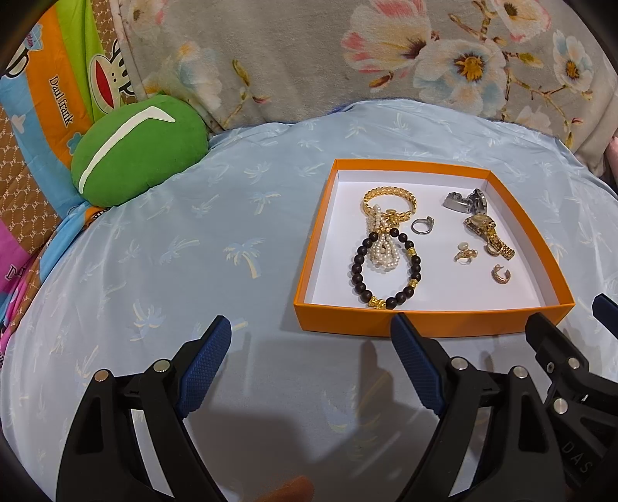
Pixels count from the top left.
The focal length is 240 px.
Relative to the camera, the silver watch at (466, 200) sits at a depth of 21.7cm.
The camera depth at the green round cushion at (139, 150) is 37.2cm.
The gold watch at (489, 235) is at a depth of 17.7cm.
From where the picture was taken, the orange box at (424, 323) is about 11.7cm away.
In this photo, of pixel (250, 268) and pixel (228, 354), the one closer to the camera is pixel (228, 354).
